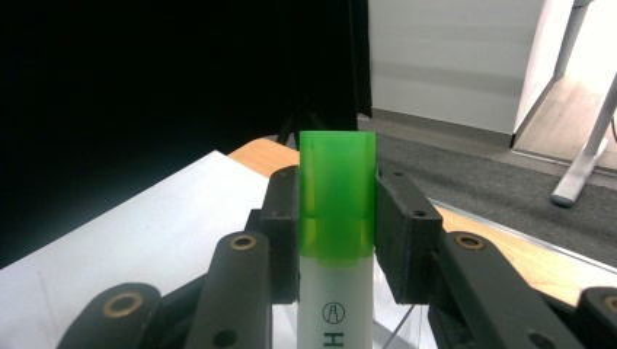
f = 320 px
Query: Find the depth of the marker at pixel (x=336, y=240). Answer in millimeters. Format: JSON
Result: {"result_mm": 92}
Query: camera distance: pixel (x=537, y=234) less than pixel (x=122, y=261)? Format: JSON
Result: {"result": false}
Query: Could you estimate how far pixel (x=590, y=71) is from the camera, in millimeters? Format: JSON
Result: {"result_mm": 1992}
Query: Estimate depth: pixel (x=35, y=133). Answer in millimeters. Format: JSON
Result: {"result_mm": 799}
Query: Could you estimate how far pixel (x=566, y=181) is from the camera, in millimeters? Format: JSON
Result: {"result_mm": 1209}
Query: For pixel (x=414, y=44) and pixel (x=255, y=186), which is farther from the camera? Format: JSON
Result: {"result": "pixel (x=414, y=44)"}
